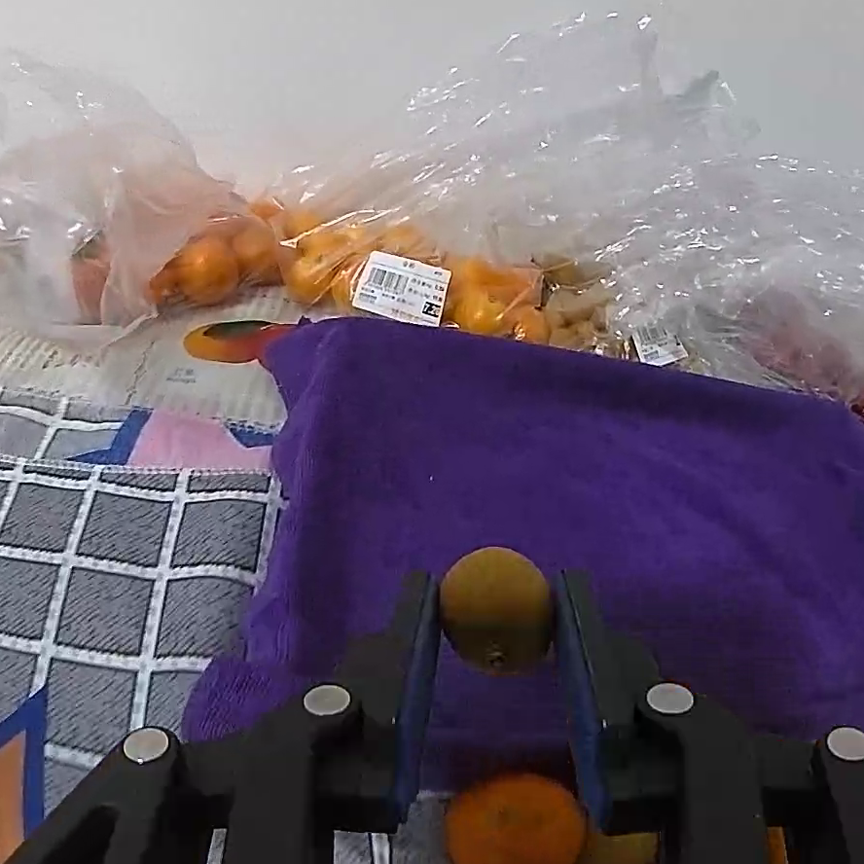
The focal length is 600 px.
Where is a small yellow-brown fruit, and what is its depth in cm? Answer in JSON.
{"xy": [495, 606], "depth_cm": 11.1}
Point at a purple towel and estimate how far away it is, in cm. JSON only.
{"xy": [602, 480], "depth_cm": 29.4}
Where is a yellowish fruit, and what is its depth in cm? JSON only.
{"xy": [617, 854], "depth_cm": 14.8}
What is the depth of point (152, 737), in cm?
6.4
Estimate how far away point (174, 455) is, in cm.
23.8
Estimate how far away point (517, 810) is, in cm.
14.5
